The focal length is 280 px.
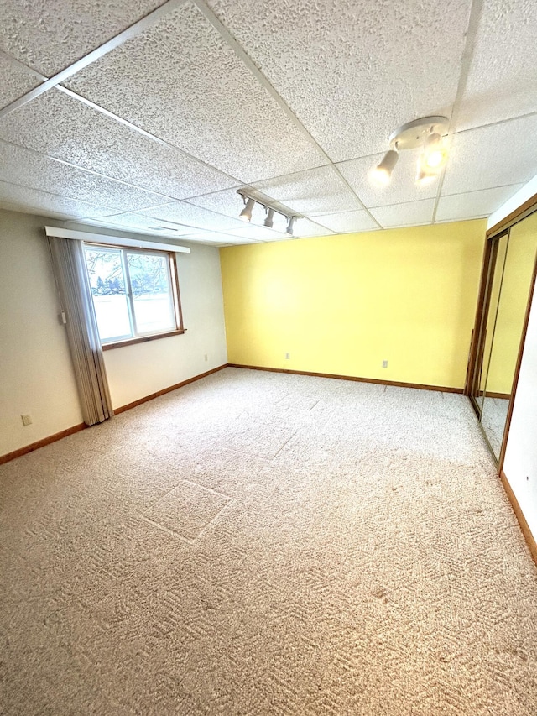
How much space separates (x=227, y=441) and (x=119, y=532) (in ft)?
4.01

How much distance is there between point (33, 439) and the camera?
2.85m

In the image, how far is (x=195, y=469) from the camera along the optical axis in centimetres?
247

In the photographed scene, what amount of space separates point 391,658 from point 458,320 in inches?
143

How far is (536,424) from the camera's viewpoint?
5.62 ft

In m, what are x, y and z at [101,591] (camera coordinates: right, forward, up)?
(-0.87, 1.49, -1.22)

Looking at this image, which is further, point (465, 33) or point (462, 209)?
point (462, 209)

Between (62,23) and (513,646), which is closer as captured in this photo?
(62,23)

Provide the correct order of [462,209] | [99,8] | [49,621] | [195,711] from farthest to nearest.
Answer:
[462,209] > [49,621] > [195,711] > [99,8]

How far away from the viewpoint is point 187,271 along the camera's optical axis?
4.51m

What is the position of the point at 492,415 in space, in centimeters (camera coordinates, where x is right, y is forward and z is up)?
(229, 292, -59)

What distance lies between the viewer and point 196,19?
0.76 m

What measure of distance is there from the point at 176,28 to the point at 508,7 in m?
0.87

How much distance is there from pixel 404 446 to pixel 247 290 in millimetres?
3530

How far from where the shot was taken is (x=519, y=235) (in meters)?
2.46

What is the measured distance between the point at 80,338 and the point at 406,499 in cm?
348

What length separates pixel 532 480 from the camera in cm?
171

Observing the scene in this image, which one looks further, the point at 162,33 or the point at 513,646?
the point at 513,646

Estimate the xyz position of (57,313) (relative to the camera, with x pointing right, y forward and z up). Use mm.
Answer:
(-2224, 2996, 469)

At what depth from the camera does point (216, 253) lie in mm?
5086

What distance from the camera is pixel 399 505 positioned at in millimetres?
1991

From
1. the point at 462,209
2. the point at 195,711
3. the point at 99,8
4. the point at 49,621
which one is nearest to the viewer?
the point at 99,8

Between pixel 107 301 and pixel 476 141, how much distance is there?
12.3ft
